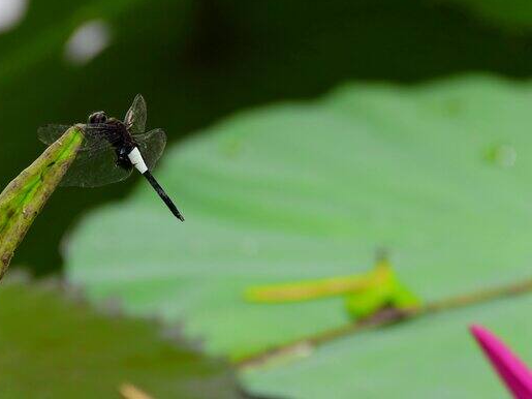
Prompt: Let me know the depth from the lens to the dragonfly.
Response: 17.9in.

